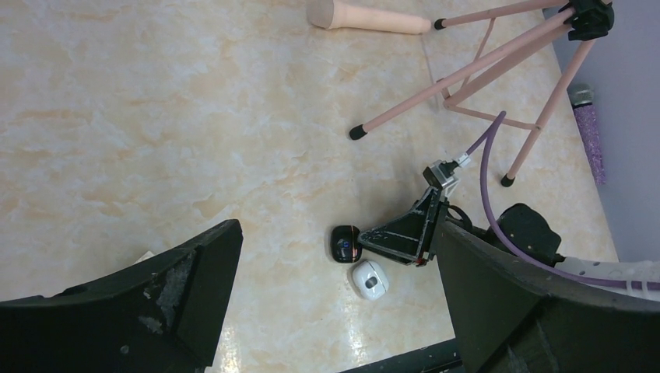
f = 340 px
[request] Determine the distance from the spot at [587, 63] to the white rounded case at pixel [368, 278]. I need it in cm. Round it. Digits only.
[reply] 75
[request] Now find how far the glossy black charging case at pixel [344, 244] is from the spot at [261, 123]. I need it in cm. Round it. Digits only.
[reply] 21
